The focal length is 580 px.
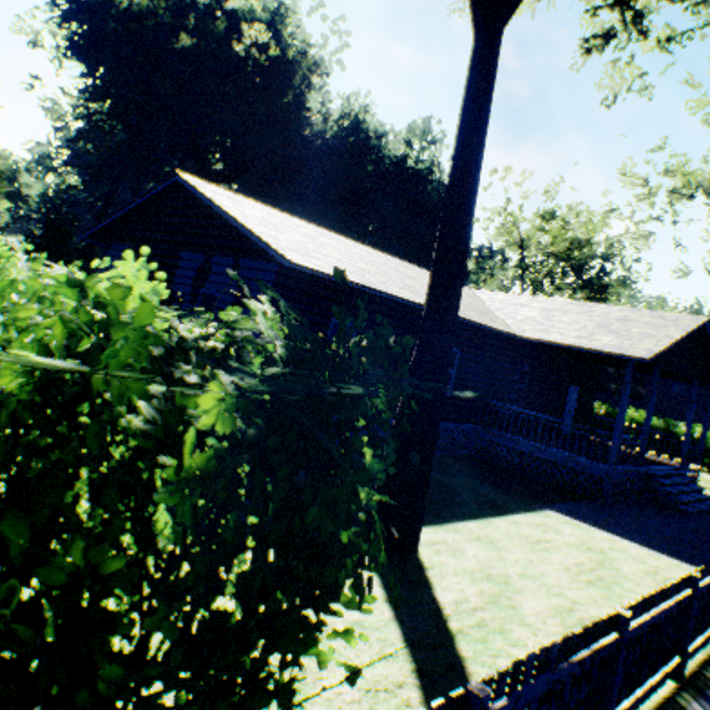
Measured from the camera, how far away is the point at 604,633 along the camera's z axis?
5374mm

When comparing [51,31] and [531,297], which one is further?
[51,31]

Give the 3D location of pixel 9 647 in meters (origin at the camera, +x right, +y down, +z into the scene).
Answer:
(-1.09, 0.92, 2.06)

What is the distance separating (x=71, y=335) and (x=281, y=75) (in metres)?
46.1

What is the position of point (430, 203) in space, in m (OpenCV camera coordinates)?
(7.14, -14.37, 52.94)

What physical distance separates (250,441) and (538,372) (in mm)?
22603

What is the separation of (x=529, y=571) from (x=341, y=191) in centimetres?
4504

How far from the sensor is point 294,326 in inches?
93.0

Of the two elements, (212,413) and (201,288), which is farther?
(201,288)

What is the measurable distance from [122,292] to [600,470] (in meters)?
18.1

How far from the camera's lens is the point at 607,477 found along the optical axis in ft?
57.7

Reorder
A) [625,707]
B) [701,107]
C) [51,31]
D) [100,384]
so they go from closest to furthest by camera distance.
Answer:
[100,384], [625,707], [701,107], [51,31]

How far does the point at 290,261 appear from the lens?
40.8 ft

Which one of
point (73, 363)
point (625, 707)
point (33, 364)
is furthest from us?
point (625, 707)

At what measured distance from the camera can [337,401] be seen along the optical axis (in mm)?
2742

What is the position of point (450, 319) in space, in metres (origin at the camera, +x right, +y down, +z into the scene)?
(1.62, -0.63, 9.71)

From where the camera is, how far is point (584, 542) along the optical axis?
42.0ft

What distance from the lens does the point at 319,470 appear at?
101 inches

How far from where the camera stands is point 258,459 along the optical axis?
2.60m

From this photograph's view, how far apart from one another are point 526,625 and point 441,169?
54511 millimetres

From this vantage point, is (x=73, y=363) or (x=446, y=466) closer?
(x=73, y=363)

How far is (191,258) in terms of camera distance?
16621 millimetres

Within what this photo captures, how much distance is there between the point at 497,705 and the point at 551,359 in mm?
21724
